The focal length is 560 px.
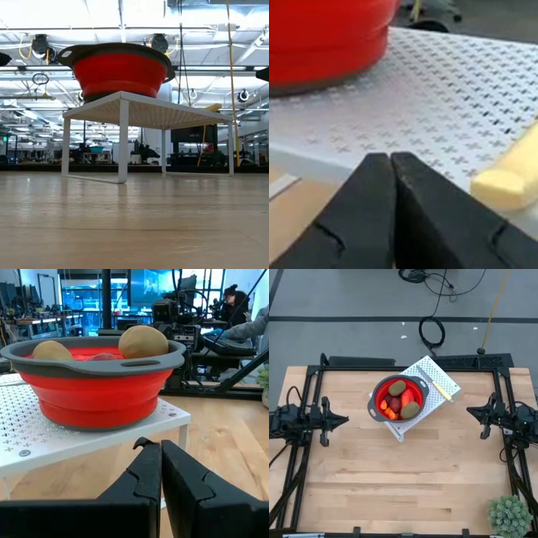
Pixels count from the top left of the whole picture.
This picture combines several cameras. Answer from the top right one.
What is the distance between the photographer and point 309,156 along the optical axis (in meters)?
0.243

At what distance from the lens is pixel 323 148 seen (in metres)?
0.249

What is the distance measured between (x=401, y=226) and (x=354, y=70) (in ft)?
0.763

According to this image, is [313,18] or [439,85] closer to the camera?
[313,18]

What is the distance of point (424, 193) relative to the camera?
0.281 feet

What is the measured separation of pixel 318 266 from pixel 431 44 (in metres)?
0.349

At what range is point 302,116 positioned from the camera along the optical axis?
28.1 centimetres

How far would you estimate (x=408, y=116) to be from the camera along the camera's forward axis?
0.285 metres

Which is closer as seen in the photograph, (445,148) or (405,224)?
(405,224)

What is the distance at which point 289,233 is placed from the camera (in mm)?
427

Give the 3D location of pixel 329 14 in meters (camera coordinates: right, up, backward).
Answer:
(-0.037, 0.059, -0.270)

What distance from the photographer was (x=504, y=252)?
0.069 meters

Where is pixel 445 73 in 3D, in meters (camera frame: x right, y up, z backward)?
(0.024, 0.037, -0.344)

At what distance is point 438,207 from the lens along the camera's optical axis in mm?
82

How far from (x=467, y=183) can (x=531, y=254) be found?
0.157 metres
